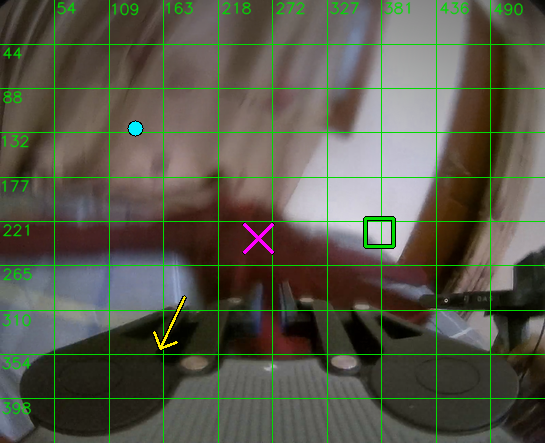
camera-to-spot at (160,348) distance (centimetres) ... 6.3
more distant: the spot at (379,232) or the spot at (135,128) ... spot at (379,232)
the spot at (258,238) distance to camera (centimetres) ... 52.1
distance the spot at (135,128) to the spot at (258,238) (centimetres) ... 43.5
